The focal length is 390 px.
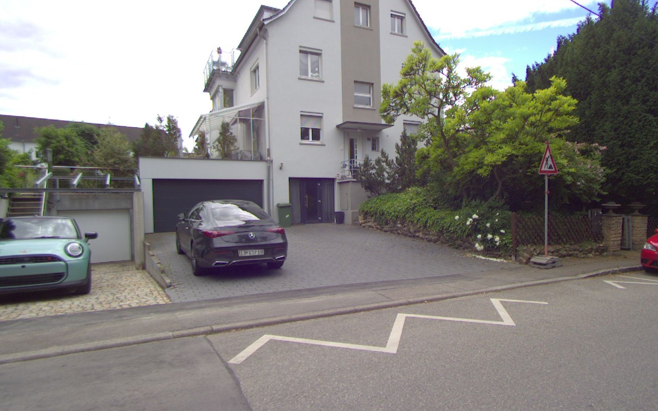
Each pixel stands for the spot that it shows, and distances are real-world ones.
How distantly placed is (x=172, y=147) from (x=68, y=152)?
22.9 m

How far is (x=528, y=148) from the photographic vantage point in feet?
35.4

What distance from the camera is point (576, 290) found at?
679cm

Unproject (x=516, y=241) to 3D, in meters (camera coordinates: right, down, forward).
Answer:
(4.92, 0.92, 10.09)

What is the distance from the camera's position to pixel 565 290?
22.2 feet

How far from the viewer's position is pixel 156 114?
16.5 metres

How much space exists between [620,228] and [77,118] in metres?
44.9

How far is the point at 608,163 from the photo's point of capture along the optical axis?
503 inches

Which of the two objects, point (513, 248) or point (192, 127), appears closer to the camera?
point (513, 248)

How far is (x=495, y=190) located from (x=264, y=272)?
754 cm

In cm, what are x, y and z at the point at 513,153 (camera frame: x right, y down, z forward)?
(546, -147, 1142)

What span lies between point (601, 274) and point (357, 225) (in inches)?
352

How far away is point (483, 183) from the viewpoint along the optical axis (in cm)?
1219

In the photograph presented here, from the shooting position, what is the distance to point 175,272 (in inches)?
299

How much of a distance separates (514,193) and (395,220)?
4.22 metres

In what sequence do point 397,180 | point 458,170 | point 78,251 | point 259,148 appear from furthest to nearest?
point 259,148 > point 397,180 > point 458,170 > point 78,251

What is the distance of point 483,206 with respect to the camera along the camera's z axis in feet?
36.0

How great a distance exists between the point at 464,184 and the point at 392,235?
2943 mm

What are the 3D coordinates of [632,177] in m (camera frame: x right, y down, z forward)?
(9.79, -0.87, 12.31)

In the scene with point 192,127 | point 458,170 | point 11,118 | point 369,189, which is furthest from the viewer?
point 11,118

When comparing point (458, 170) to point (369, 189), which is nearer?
point (458, 170)

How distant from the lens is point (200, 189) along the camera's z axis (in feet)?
54.4

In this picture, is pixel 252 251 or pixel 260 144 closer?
pixel 252 251
